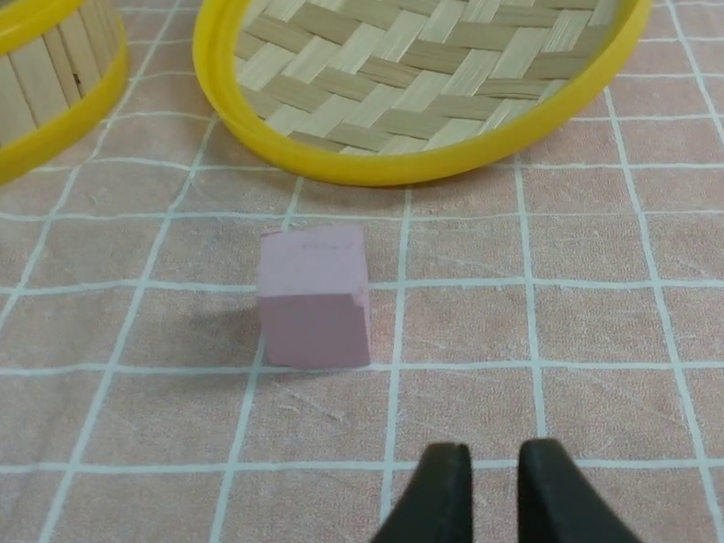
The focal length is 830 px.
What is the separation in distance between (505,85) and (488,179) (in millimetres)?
47

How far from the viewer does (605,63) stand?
34.2 centimetres

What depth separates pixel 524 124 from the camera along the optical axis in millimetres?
339

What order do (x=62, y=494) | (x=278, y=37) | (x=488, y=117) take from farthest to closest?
(x=278, y=37), (x=488, y=117), (x=62, y=494)

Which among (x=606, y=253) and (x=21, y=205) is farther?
(x=21, y=205)

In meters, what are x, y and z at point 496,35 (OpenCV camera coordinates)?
(0.065, -0.114, 0.402)

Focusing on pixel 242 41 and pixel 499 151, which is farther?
pixel 242 41

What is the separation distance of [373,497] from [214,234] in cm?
14.2

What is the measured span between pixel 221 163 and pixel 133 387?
0.130 m

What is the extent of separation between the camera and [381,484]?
251 millimetres

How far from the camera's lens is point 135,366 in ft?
0.971

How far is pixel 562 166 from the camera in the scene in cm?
36.4

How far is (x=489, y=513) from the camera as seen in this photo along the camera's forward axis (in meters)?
0.239

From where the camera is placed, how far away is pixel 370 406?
273mm

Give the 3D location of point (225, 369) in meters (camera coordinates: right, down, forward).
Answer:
(-0.046, 0.034, 0.292)

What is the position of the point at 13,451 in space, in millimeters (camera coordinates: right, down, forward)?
(-108, 56, 274)

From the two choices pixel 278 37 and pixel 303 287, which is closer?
pixel 303 287

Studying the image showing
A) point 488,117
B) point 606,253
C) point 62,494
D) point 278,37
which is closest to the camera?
point 62,494

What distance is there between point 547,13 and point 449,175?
0.105 metres

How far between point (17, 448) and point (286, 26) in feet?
0.854

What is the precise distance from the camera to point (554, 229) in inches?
13.02

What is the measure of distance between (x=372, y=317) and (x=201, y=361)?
61mm

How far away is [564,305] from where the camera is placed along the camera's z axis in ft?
0.983
